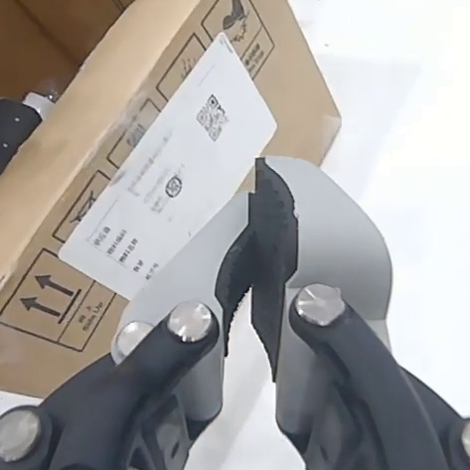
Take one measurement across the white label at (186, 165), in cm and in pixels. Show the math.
Real span ≈ 12.7 cm
Edges: (101, 283), (250, 79)
Span in the image = √((250 - 101)² + (283 - 79)²) = 253 px
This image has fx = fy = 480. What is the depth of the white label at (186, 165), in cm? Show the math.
Distance = focal length × real span / span in the image = 480 × 12.7 / 253 = 24.1 cm
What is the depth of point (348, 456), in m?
0.075
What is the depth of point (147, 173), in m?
0.221
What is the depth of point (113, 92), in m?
0.215
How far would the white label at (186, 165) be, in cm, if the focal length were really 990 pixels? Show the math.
Distance = focal length × real span / span in the image = 990 × 12.7 / 253 = 49.7 cm
